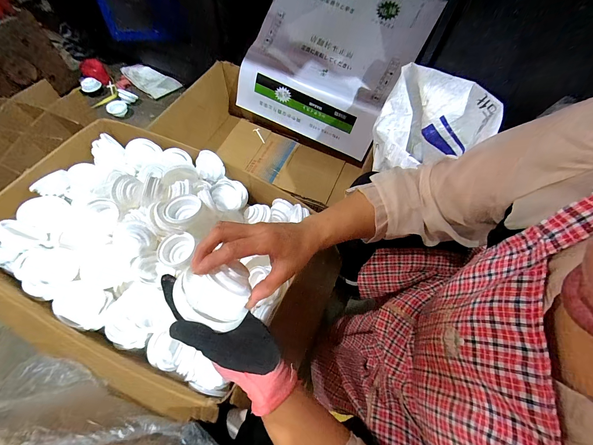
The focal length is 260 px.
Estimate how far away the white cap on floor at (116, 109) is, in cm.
112.9
